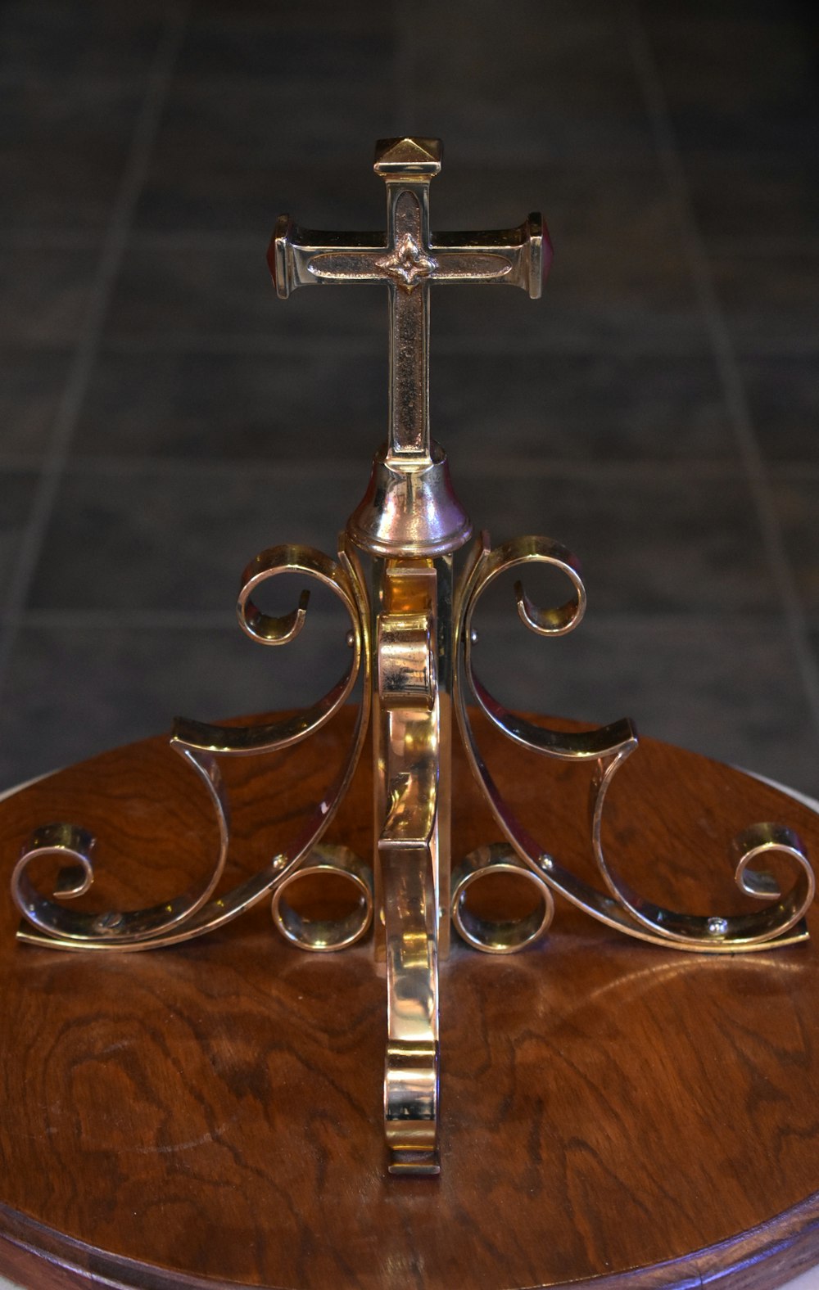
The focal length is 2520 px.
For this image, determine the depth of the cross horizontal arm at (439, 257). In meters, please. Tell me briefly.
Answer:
Estimated at 1.21 m.
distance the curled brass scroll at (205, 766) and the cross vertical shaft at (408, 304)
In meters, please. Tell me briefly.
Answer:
Straight line: 0.29 m.
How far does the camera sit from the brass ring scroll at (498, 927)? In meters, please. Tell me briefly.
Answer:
1.40 m, roughly.
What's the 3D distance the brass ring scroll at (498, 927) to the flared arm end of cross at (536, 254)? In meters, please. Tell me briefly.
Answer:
Approximately 0.39 m.
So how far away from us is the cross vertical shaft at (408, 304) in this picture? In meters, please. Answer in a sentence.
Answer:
It's 1.23 m away.
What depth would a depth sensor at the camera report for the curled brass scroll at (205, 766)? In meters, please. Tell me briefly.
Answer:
Depth: 1.36 m.
